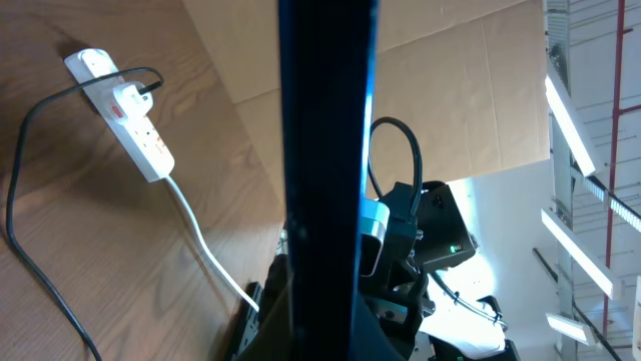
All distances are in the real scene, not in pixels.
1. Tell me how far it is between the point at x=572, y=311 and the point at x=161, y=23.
about 5.130 m
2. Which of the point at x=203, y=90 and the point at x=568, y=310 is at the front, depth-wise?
the point at x=203, y=90
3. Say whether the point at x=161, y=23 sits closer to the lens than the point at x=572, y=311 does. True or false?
true
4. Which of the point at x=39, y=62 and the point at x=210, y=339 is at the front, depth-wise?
the point at x=39, y=62
